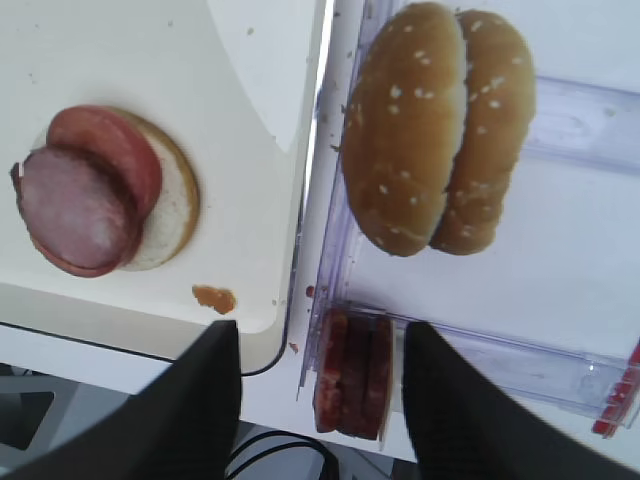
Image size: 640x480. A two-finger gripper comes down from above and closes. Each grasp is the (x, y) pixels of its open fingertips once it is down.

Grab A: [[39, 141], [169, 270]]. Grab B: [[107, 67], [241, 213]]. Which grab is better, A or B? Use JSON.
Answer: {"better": "A", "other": "slips"}

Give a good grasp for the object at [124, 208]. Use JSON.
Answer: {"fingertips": [[44, 133], [172, 266]]}

